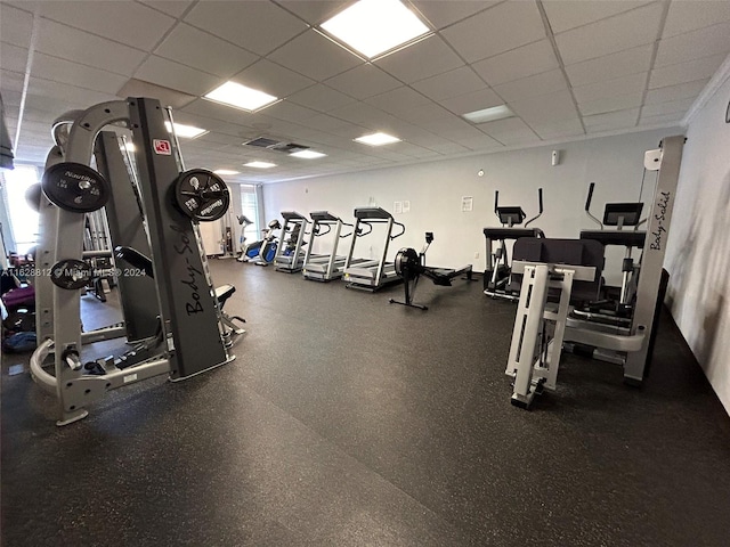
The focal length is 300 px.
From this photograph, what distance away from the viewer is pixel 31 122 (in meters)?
3.86

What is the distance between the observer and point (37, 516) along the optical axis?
1.31 metres

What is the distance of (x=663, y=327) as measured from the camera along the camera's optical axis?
3.35 m

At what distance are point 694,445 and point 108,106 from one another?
4.15 meters

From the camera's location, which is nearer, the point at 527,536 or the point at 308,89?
the point at 527,536

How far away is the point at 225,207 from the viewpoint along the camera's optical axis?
2455 millimetres

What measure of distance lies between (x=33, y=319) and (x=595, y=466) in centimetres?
519

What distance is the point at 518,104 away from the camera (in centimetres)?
349

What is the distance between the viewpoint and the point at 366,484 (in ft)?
4.79

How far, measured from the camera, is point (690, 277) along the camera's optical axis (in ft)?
9.86

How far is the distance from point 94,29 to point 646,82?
4687 mm

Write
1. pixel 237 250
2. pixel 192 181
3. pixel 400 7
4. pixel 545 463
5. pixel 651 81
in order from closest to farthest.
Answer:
pixel 545 463 < pixel 400 7 < pixel 192 181 < pixel 651 81 < pixel 237 250

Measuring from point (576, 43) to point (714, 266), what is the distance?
2.08 m

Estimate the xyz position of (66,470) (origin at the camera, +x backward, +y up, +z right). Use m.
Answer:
(-1.57, -1.03, -1.57)

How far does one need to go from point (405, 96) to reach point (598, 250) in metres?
2.43

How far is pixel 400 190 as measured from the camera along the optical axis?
24.3ft

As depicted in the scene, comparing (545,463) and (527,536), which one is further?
(545,463)

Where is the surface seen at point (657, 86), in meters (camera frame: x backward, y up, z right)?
(-3.00, 1.88, 2.94)

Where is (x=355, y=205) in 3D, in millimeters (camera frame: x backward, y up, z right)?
(-8414, 1911, -273)

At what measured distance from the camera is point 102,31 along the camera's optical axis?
2061 millimetres

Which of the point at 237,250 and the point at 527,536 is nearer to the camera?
the point at 527,536

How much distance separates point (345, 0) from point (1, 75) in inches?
122

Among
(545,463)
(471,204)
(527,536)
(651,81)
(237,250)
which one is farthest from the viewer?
(237,250)
